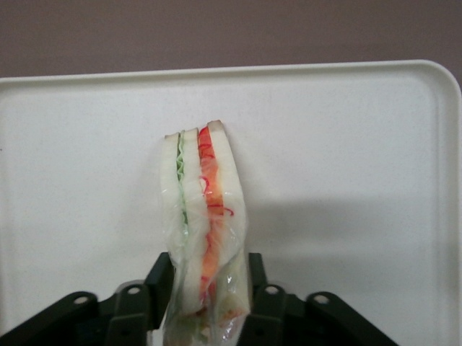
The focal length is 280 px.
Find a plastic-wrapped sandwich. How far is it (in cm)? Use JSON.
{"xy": [204, 218], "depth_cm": 14.6}
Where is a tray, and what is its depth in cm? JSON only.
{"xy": [345, 148], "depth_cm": 22.2}
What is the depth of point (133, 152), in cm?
21.9
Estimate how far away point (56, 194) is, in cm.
22.0
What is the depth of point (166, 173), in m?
0.167
